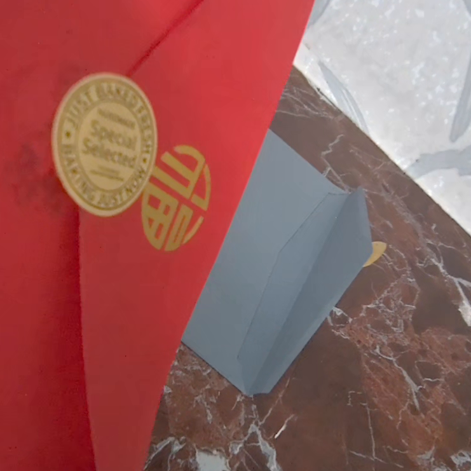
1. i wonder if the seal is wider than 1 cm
Yes
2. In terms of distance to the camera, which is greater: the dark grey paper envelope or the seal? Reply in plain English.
Of the dark grey paper envelope and the seal, the one with the larger depth is the dark grey paper envelope.
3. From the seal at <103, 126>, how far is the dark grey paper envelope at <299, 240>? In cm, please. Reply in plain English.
Between the seal at <103, 126> and the dark grey paper envelope at <299, 240>, the distance is 28.3 cm.
